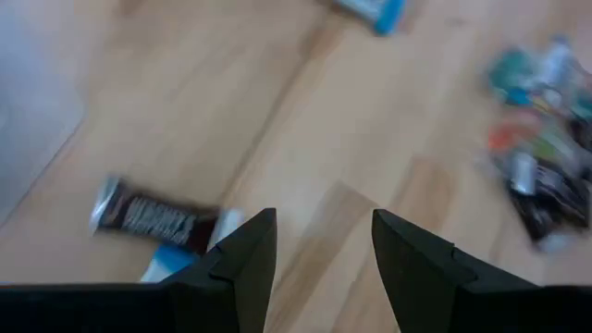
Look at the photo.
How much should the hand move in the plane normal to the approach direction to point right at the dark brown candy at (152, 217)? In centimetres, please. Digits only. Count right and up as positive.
(-8.9, -2.4)
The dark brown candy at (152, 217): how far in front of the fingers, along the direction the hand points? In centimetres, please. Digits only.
4.5
